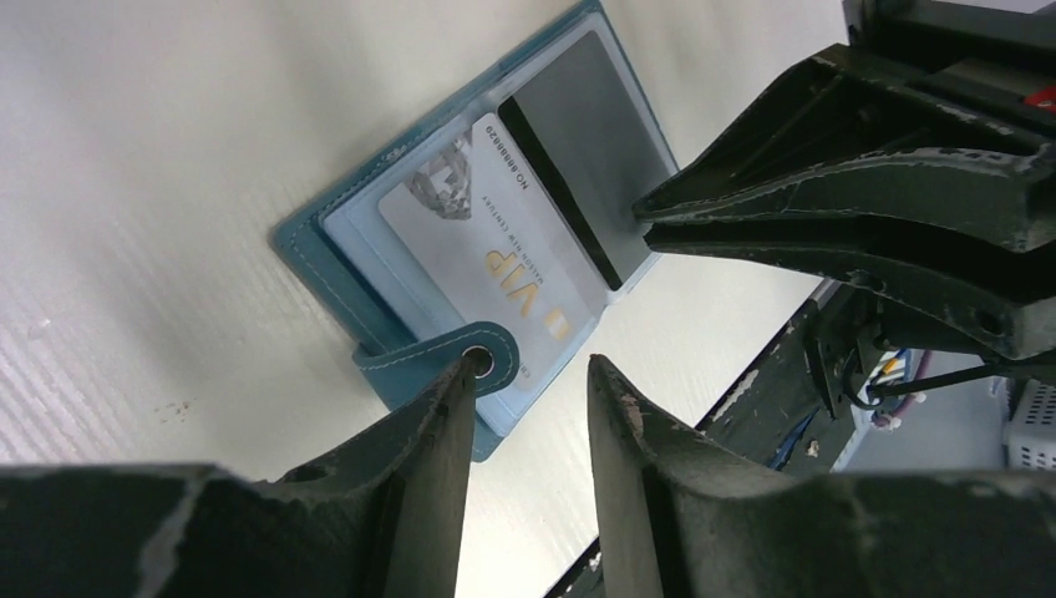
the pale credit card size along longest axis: 8 centimeters
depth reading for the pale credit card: 18 centimeters
